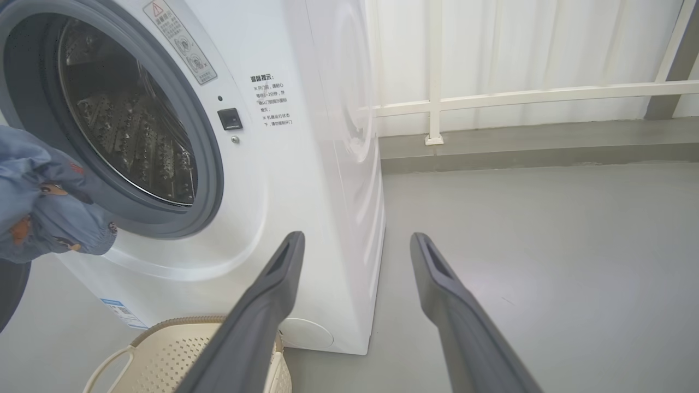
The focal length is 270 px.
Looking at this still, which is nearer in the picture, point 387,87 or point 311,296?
point 311,296

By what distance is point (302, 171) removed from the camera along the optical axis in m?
0.285

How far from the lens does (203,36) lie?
23.5cm

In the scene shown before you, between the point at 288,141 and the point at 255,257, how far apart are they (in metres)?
0.191

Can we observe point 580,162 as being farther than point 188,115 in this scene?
Yes

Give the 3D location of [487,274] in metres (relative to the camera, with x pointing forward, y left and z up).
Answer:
(0.628, -0.330, -0.134)

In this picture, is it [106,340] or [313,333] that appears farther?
[106,340]

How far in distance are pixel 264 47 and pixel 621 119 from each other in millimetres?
1489

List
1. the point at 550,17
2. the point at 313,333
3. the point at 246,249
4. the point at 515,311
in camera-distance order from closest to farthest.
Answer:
the point at 246,249, the point at 313,333, the point at 515,311, the point at 550,17

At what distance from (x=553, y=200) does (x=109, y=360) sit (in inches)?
44.38

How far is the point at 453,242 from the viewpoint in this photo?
0.737 metres

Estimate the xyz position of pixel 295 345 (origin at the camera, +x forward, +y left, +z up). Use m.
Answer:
(0.520, 0.103, -0.249)

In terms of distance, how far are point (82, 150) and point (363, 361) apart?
2.026 feet

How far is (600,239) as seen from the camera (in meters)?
0.651

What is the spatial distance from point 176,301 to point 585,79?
4.678 ft

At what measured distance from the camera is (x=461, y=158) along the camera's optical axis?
1.027 m

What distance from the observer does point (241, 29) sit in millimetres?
218

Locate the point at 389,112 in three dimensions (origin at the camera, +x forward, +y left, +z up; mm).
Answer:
(1109, -170, 438)

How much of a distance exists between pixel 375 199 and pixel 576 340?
472mm

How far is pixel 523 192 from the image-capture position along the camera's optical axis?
0.860m

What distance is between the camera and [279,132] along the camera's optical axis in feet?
0.868

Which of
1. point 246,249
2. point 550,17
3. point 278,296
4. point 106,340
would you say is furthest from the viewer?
point 550,17

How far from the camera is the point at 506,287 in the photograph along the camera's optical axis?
589mm
